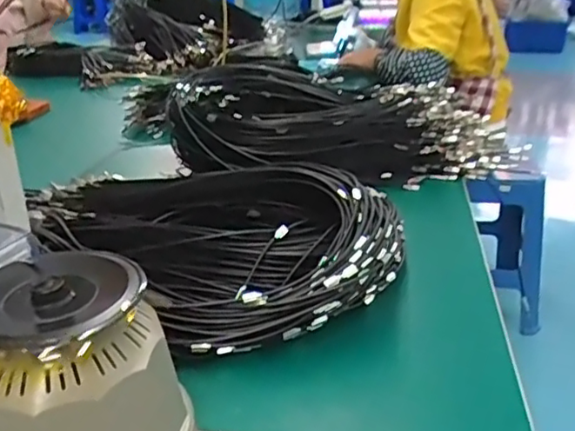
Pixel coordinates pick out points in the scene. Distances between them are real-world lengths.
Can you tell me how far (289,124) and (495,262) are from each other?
1382 millimetres

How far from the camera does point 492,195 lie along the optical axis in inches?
63.21

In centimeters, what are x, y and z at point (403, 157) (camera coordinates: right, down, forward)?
(18.3, -9.1, 95.7)

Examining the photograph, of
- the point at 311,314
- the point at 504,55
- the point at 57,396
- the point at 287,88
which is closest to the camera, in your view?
the point at 57,396

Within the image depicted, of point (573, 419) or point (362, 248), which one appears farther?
point (573, 419)

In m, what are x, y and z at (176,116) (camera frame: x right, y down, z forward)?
(-0.175, -0.156, 0.954)

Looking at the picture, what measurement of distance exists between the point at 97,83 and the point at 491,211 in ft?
4.561

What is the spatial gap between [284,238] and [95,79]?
3.874ft

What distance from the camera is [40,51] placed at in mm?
1810

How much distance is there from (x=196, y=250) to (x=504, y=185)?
1.164 metres

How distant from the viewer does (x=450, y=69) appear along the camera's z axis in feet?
5.068

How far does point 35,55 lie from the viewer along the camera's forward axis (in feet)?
5.887

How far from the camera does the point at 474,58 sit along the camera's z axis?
1547mm

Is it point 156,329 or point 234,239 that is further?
point 234,239

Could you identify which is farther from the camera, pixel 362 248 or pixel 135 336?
pixel 362 248

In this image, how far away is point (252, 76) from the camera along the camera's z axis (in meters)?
1.112

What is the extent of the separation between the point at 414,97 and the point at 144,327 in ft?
2.389

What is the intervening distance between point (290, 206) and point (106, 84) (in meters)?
1.029

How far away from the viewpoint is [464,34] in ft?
4.926

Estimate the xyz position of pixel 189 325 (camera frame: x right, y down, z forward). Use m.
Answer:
(-0.088, 0.099, 0.544)

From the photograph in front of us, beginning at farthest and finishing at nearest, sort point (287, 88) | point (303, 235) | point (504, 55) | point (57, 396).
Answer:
point (504, 55)
point (287, 88)
point (303, 235)
point (57, 396)

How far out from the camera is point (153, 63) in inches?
68.36

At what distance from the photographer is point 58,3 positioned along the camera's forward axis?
1.794 m
